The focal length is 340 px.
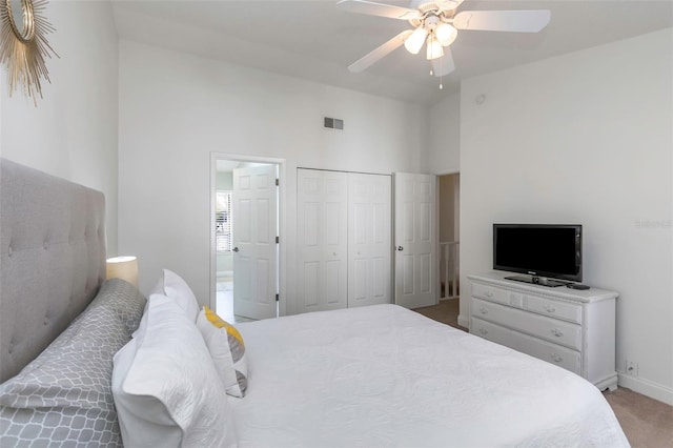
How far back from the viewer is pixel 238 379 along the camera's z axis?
1398 mm

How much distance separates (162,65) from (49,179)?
2.90 metres

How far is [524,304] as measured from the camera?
117 inches

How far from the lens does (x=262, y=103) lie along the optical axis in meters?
3.89

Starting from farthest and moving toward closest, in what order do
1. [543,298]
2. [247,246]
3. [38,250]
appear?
[247,246] > [543,298] > [38,250]

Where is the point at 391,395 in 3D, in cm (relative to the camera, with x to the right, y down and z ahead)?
(22, 69, 136)

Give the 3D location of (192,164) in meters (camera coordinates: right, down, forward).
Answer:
(-1.51, -0.62, 3.55)

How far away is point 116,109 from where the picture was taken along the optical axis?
3.11 metres

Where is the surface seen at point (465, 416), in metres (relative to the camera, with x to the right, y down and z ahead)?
(0.46, 0.69, 1.21)

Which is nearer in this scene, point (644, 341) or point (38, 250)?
point (38, 250)

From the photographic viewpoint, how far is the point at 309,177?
4195mm

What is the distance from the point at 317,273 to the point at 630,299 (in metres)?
3.05

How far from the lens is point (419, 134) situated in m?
4.98

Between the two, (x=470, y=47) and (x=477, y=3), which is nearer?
(x=477, y=3)

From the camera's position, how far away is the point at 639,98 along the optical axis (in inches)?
107

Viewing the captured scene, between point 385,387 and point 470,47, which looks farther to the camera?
point 470,47

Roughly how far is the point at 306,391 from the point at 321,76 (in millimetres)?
3571

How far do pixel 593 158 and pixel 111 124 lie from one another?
4.18m

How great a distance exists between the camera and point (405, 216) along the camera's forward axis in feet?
15.8

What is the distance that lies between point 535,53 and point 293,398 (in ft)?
11.8

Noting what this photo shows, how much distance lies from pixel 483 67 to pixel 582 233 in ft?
6.47

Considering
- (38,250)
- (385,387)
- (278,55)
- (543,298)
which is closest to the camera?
(38,250)

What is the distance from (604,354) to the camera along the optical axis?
8.86ft
